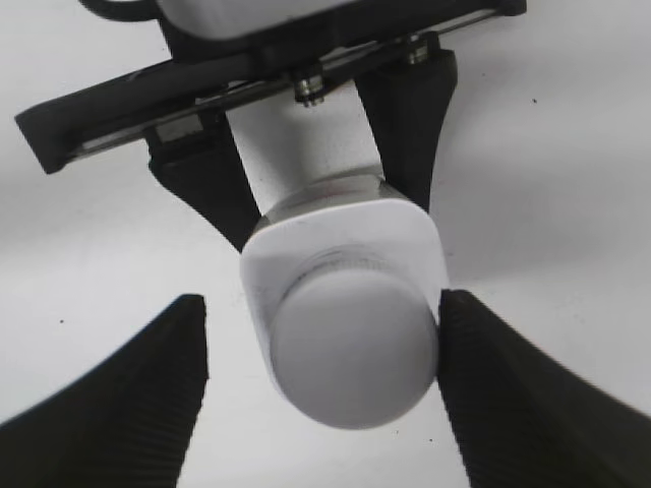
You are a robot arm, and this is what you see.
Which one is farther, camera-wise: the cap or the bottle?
The bottle is farther.
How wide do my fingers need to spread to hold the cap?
About 3.7 centimetres, judging by the image.
